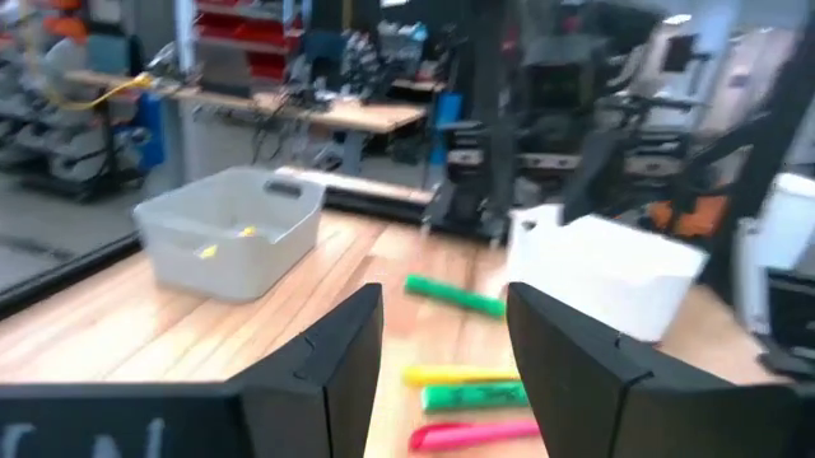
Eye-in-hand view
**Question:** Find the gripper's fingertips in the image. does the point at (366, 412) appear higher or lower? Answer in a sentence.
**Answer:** The point at (366, 412) is lower in the image.

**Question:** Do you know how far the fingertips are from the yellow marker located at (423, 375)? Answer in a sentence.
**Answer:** The yellow marker located at (423, 375) lies roughly 258 mm from the fingertips.

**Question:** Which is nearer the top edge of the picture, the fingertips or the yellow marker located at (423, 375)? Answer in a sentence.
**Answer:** The fingertips are closer to the top edge than the yellow marker located at (423, 375).

